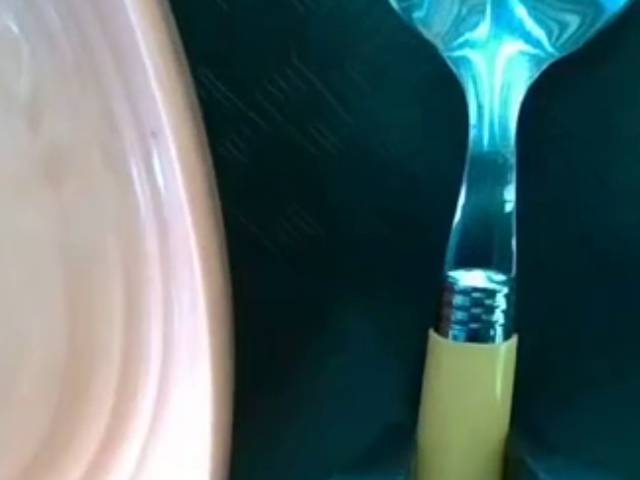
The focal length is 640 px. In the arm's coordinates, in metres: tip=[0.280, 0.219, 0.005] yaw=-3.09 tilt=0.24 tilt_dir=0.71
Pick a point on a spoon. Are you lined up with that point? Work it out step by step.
Spoon: at (501, 28)
Spot straight below the gripper: (463, 445)
Offset right in the image ≈ 0.001 m
Offset up in the image ≈ 0.064 m
Image right, in the arm's axes = (cos(yaw), sin(yaw)) = (cos(-3.09), sin(-3.09)) = (-0.999, -0.052)
Image up, in the arm's axes = (-sin(yaw), cos(yaw)) = (0.052, -0.999)
Move = offset right × image right + offset up × image up = 0.001 × (-0.999, -0.052) + 0.064 × (0.052, -0.999) = (0.002, -0.064) m
New position = tip + move = (0.280, 0.219) + (0.002, -0.064) = (0.282, 0.155) m
Length of the move = √(0.002² + (-0.064)²) = 0.064 m
Lined up (within 0.02 m)? 0.064 ≥ 0.02, so no
